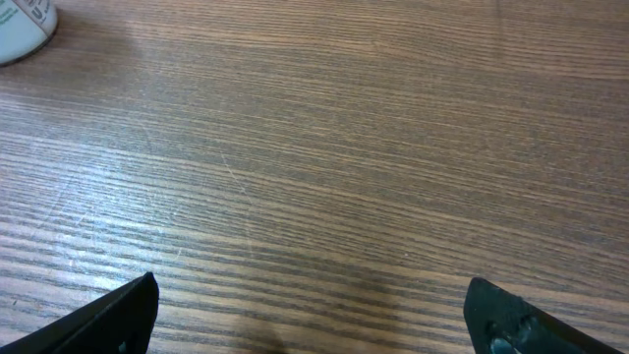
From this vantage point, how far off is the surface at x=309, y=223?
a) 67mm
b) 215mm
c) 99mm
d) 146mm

d

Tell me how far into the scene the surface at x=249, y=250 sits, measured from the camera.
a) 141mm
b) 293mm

a

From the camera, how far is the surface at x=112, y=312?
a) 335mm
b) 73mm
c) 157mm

b

